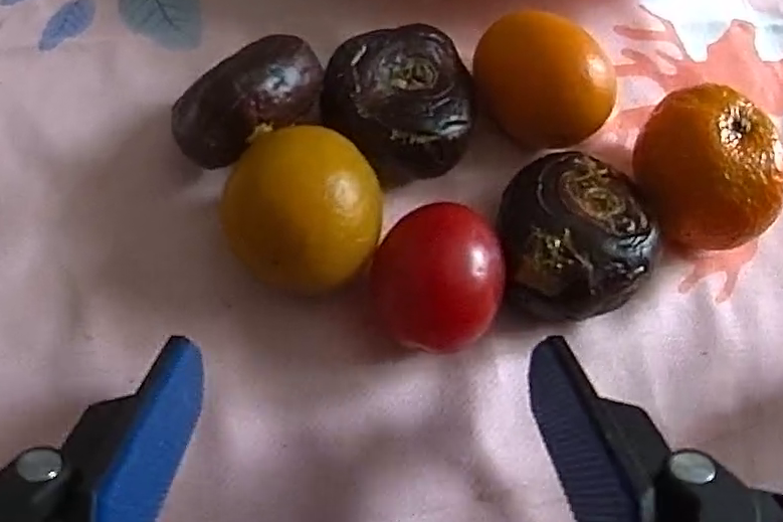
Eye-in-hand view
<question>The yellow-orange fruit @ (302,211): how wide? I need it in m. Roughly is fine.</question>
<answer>About 0.03 meters.</answer>
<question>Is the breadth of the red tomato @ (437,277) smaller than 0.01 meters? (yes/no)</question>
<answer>No</answer>
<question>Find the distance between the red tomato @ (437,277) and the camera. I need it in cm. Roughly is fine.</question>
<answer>12 centimeters, roughly.</answer>
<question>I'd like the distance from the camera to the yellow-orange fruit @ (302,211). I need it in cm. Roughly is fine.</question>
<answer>It's 12 centimeters away.</answer>
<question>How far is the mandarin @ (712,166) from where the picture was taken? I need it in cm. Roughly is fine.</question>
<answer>About 13 centimeters.</answer>
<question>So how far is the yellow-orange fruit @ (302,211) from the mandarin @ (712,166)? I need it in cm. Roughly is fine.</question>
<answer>10 centimeters or so.</answer>
